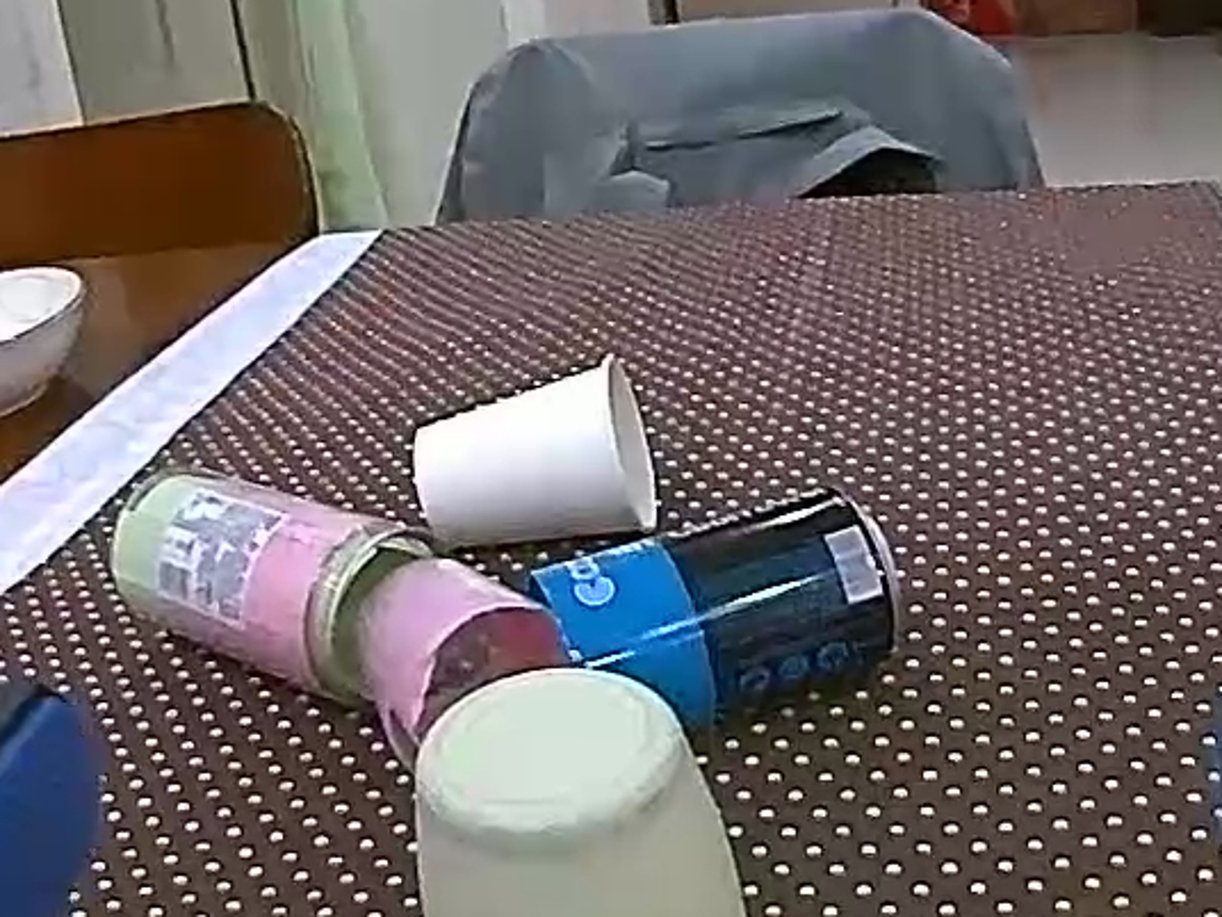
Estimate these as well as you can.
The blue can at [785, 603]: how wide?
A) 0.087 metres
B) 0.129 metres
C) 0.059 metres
C)
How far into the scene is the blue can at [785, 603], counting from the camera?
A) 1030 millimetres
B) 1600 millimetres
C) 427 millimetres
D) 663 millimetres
C)
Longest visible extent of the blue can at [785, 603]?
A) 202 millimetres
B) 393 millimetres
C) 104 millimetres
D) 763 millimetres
C)
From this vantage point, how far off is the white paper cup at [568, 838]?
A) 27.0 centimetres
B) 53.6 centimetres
A)
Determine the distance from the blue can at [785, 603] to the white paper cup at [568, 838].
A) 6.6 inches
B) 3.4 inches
A)
